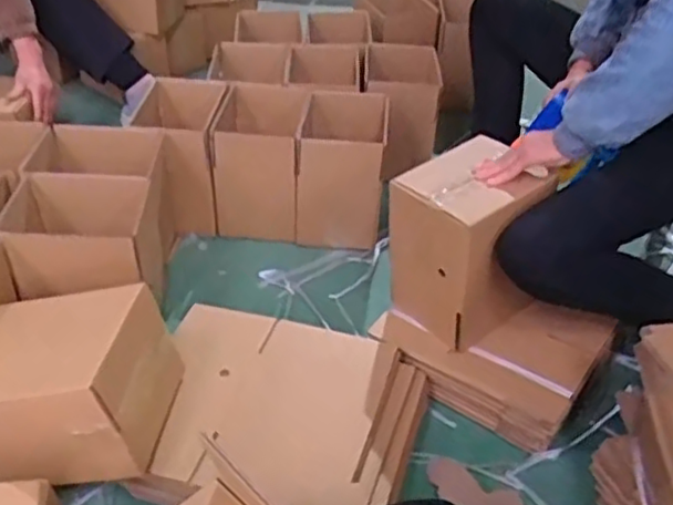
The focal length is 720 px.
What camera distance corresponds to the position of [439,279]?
3.486 feet

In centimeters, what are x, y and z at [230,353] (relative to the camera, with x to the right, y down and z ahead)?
(-15.7, 15.1, 107.5)

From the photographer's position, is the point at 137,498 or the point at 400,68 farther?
the point at 400,68

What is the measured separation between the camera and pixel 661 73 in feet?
2.750

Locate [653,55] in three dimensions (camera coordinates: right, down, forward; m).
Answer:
(0.363, -0.225, 0.826)

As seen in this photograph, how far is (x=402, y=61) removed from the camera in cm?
158.2

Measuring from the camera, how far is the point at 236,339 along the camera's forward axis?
1094mm

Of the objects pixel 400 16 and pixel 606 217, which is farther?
pixel 400 16

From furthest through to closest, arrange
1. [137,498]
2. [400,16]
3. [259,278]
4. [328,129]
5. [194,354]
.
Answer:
1. [400,16]
2. [328,129]
3. [259,278]
4. [194,354]
5. [137,498]

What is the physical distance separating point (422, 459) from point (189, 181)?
2.116 ft

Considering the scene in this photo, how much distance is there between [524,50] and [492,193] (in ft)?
1.502

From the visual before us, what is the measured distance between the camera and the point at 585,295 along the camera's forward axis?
3.402 feet

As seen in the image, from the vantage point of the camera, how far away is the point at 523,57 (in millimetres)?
1344

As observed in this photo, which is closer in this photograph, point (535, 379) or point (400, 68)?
point (535, 379)

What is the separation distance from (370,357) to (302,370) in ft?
0.337

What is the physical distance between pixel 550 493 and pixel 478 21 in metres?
0.841

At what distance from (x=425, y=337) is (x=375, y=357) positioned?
0.086 meters

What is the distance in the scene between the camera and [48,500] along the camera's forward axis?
81.4 cm

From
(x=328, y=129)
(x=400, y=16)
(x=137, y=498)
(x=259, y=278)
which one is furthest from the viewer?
(x=400, y=16)

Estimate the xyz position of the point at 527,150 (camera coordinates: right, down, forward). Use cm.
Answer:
(25.7, -13.8, 97.0)

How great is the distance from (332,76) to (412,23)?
0.259m

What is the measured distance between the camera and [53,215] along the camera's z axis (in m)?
1.183

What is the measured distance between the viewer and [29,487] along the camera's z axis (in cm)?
81.4
